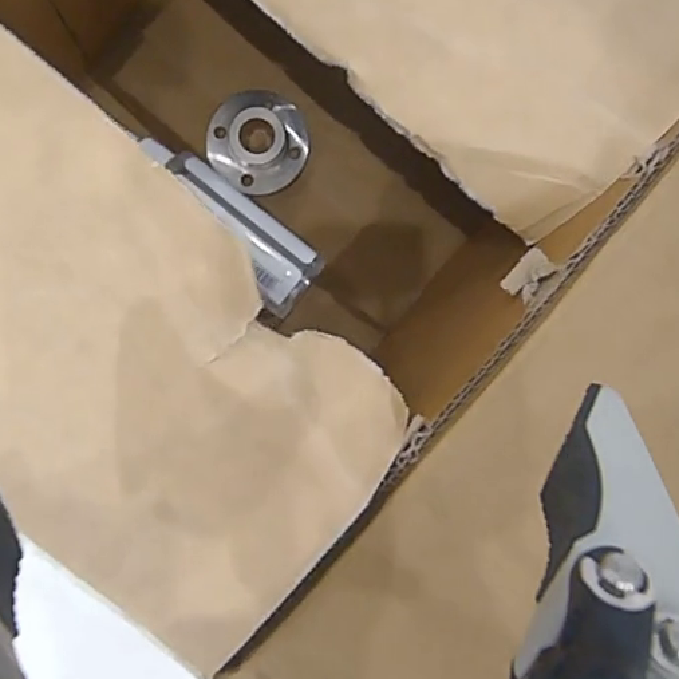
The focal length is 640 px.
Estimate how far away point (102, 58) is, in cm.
35.1
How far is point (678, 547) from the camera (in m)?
0.093
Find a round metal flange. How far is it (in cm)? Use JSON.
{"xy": [259, 139], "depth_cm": 35.5}
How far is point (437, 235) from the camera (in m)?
0.363
